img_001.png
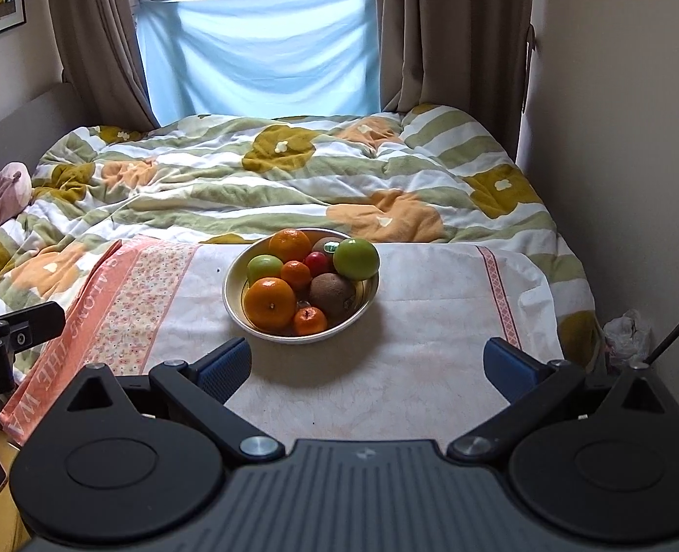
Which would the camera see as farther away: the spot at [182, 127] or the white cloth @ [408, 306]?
the spot at [182, 127]
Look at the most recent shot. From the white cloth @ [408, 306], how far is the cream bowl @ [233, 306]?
~221 millimeters
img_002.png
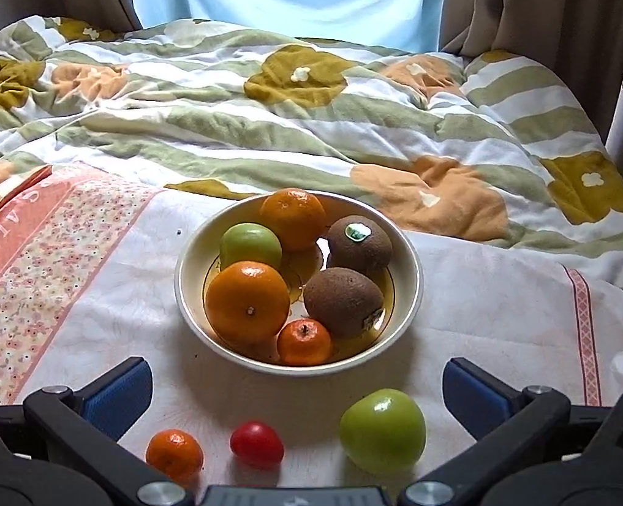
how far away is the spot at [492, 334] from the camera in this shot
~364 millimeters
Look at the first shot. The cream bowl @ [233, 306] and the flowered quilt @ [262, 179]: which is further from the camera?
the flowered quilt
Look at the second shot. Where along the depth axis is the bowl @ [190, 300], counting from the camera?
~350 millimeters
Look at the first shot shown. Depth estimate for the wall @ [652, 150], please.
~583 millimeters
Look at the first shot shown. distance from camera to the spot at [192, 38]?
~1331 millimeters
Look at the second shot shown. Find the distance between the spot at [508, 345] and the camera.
~356 millimeters
